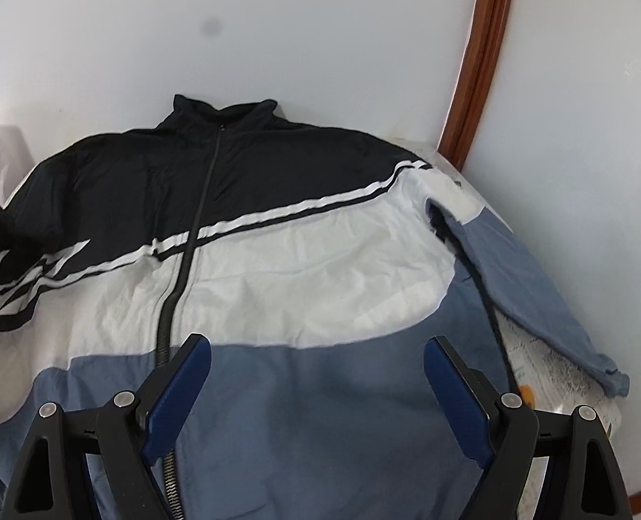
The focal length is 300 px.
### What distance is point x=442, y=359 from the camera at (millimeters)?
about 94mm

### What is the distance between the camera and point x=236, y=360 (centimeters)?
about 19.8cm

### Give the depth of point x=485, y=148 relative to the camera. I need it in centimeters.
about 56.3cm

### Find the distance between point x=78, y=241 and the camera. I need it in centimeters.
about 27.7cm

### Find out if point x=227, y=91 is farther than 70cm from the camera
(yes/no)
no

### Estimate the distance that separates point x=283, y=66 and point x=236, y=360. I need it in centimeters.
about 51.3cm

